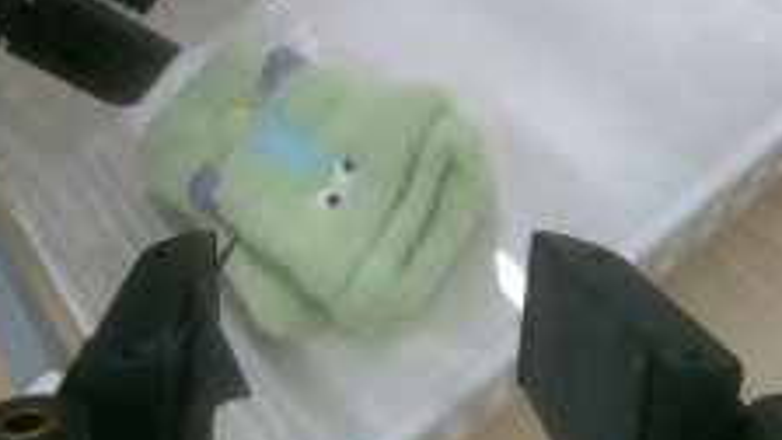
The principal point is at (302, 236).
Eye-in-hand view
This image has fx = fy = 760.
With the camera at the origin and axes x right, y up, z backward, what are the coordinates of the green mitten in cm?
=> (0.7, 2.2, -22.6)
